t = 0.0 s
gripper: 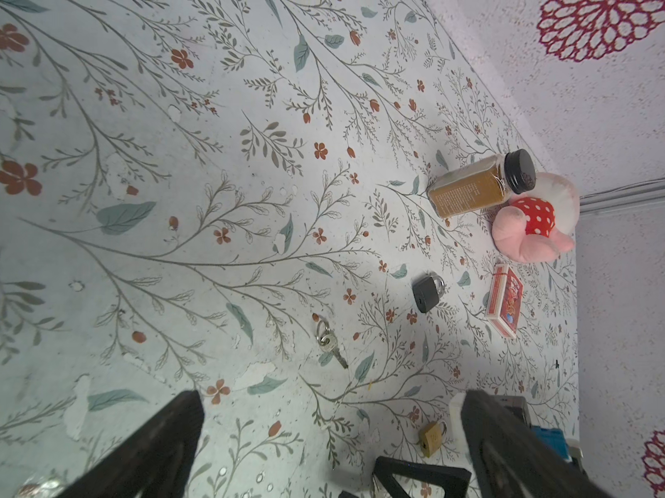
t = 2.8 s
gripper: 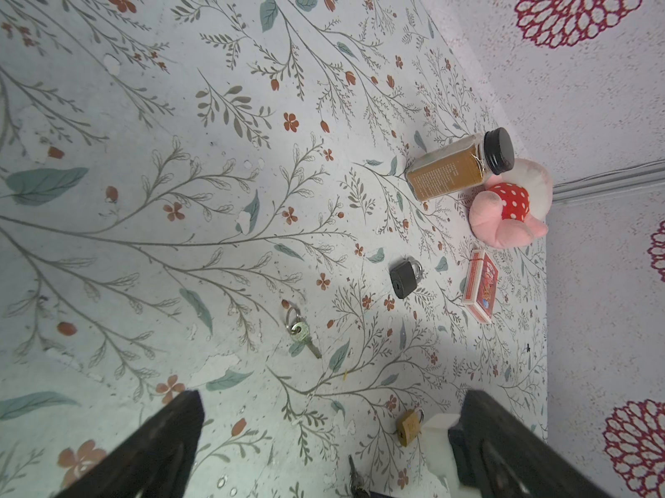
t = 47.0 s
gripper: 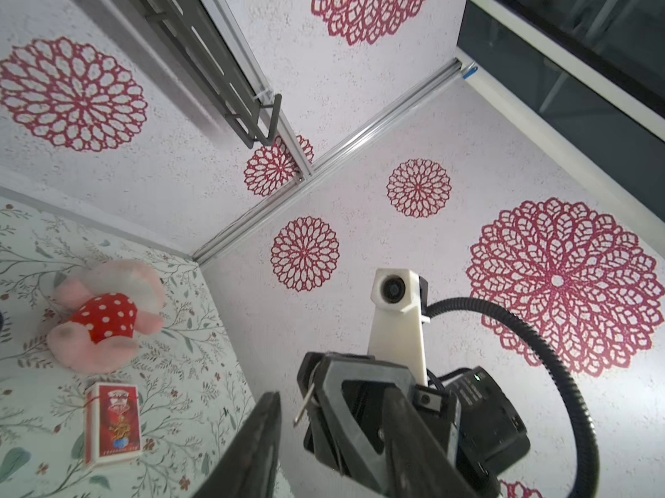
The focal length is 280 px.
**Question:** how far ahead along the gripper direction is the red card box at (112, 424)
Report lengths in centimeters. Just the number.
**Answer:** 15.9

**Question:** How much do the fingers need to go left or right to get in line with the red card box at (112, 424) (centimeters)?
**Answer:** left 27.1

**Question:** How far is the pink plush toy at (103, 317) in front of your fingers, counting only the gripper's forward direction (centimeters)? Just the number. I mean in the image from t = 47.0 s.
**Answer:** 23.9

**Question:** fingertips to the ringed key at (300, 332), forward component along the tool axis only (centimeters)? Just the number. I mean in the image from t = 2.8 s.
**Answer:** 11.3

